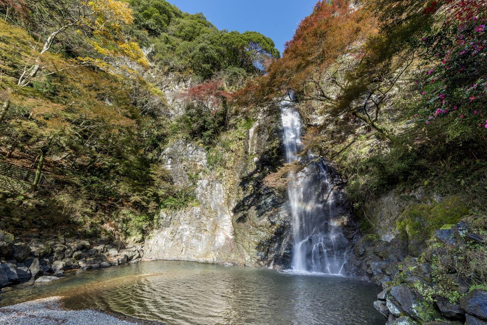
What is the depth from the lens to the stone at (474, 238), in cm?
353.1
